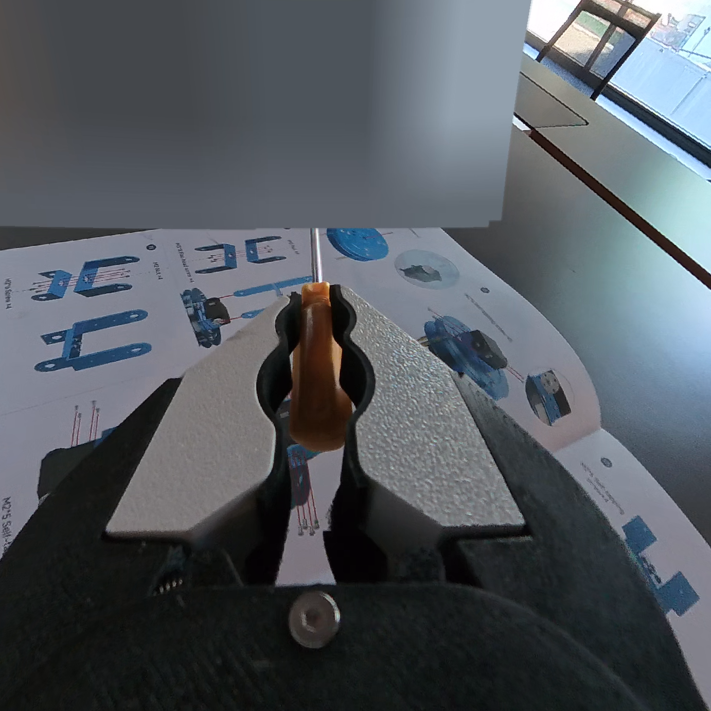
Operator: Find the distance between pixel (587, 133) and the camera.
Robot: About 47.2 centimetres.
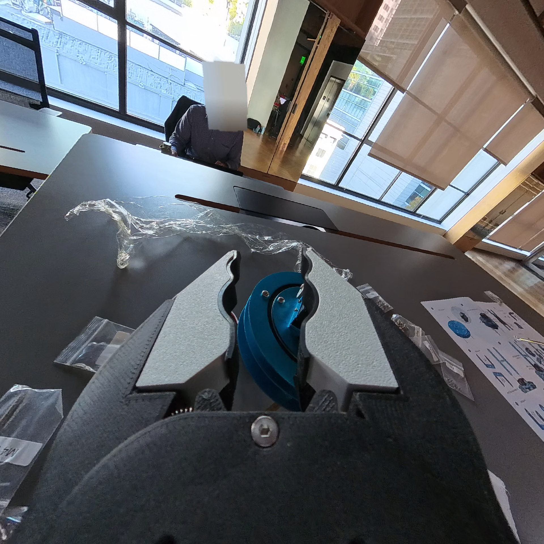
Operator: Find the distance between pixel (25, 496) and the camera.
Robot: About 11.9 centimetres.
